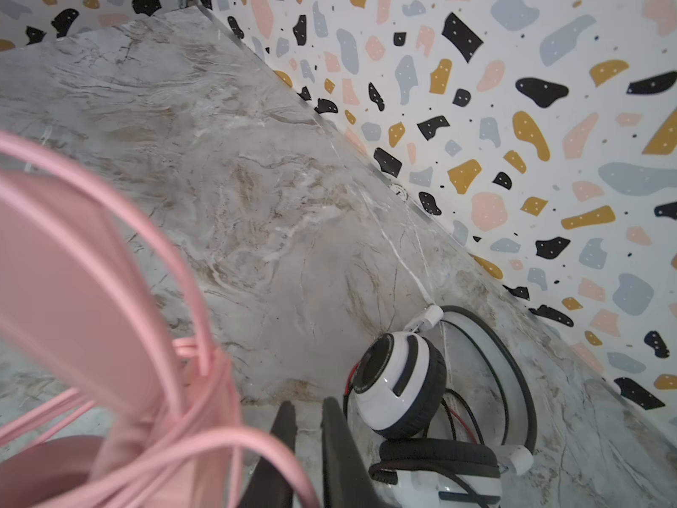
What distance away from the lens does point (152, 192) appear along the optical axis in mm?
347

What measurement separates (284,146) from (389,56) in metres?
0.195

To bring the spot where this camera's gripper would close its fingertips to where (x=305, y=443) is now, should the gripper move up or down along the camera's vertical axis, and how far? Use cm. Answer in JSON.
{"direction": "down", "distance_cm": 13.3}

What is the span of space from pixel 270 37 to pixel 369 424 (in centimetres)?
59.9

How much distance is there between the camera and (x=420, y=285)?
0.430m

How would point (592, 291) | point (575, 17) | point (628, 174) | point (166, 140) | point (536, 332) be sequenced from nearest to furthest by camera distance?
point (575, 17) → point (628, 174) → point (166, 140) → point (592, 291) → point (536, 332)

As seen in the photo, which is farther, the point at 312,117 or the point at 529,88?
the point at 312,117

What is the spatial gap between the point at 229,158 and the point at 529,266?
0.481 metres

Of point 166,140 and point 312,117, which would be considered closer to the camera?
point 166,140

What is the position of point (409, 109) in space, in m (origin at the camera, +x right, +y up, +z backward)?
(0.104, 0.205, -0.443)

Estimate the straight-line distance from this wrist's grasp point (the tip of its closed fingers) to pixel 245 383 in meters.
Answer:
0.236

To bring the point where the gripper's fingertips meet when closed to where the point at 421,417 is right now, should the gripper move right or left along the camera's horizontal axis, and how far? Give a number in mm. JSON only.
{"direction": "right", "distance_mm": 81}

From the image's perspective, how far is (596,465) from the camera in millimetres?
404

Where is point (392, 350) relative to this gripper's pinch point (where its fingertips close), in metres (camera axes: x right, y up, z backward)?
(0.061, -0.037, -0.188)

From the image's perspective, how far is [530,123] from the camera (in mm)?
368

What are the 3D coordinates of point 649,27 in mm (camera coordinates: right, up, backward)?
(272, 187, -281)

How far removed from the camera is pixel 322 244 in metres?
0.402

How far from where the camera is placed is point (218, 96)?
1.489 feet

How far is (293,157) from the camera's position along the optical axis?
17.80 inches

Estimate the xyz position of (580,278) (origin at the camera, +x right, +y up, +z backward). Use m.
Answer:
(0.332, -0.031, -0.435)

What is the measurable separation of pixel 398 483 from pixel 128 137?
494 millimetres

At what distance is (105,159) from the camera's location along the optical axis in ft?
1.126

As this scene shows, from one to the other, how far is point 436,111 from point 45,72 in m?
0.565

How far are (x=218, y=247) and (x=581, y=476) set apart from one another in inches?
20.67

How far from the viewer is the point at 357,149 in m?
0.536

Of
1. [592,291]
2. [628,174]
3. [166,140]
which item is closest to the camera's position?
[628,174]

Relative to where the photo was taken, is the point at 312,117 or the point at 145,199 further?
the point at 312,117
